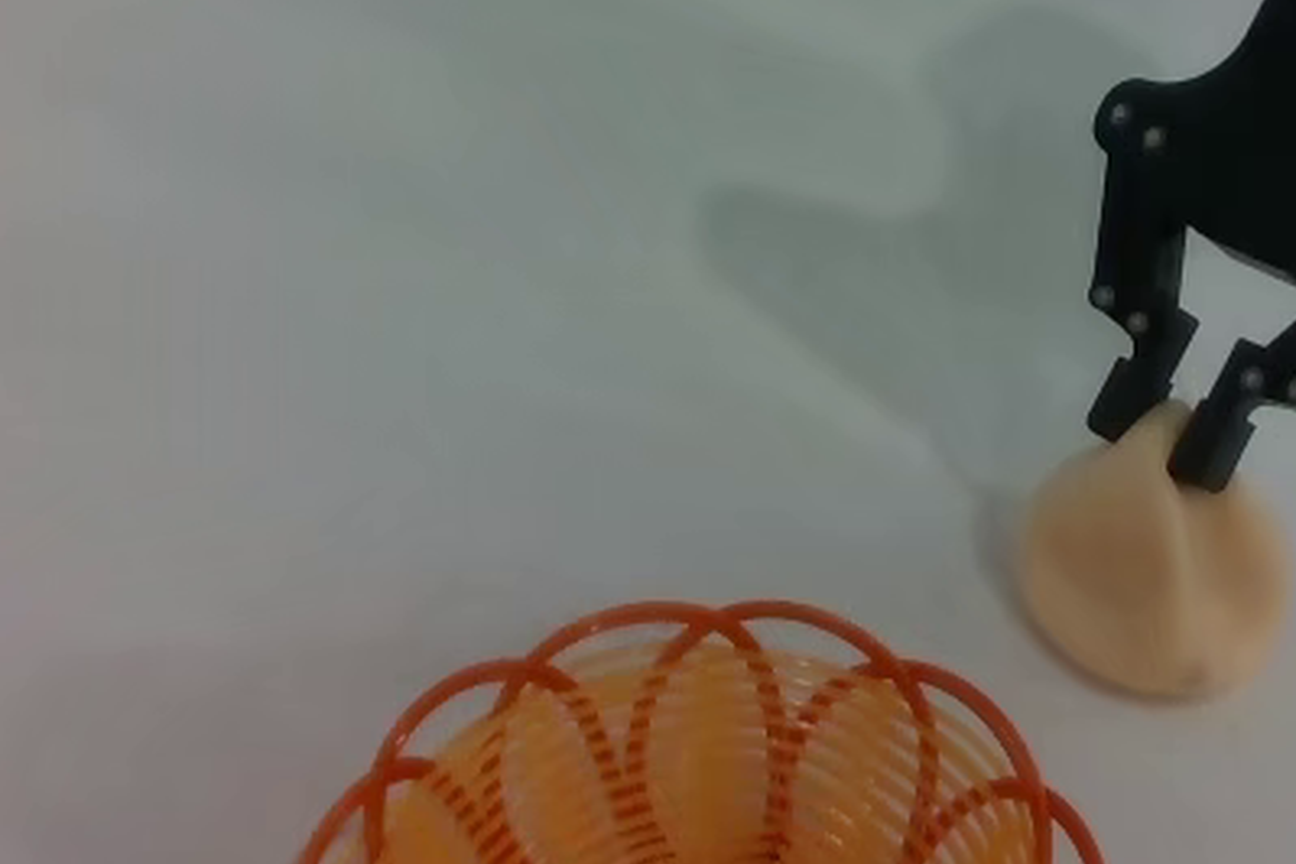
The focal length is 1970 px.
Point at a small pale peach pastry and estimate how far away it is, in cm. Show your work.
Location: (1157, 566)
Edge pixels: (1063, 464), (1248, 678)
Span in the image = √((1248 - 1063)² + (678 - 464)²) = 283 px
Real span ≈ 6.2 cm
Depth = focal length × real span / span in the image = 1970 × 6.2 / 283 = 43.2 cm
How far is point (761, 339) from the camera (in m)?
0.51
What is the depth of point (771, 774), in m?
0.38
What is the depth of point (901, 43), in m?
0.65
